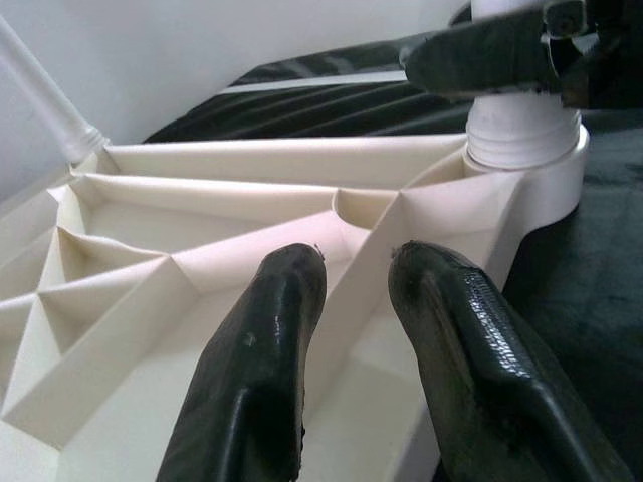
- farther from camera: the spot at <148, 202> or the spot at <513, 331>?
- The spot at <148, 202>.
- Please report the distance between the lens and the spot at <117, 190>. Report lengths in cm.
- ~37.5 cm.
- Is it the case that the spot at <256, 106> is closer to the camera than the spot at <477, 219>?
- No.
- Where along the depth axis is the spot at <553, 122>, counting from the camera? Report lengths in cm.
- ~17.5 cm.
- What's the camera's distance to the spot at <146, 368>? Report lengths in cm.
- ~21.3 cm.
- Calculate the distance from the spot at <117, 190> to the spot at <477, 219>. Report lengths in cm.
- ~32.8 cm.
